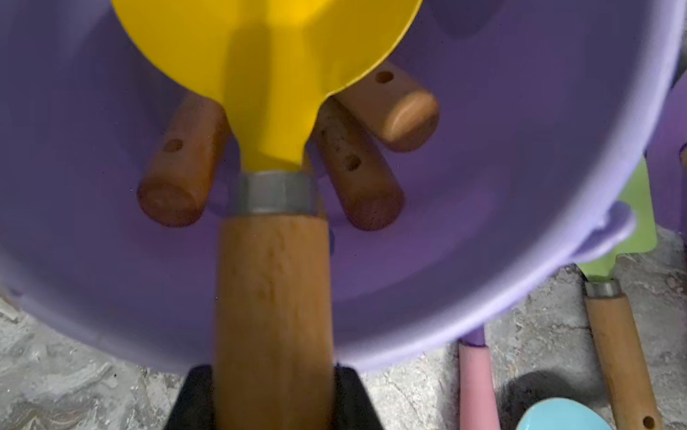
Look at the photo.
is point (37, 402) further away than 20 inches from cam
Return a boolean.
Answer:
False
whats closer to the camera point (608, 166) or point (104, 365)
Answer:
It's point (608, 166).
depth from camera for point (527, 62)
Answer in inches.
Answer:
It's about 6.1 inches away.
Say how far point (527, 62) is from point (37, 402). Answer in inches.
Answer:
roughly 12.4 inches
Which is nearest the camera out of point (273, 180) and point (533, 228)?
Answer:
Point (273, 180), it seems.
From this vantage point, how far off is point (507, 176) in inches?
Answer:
Maybe 5.6 inches.
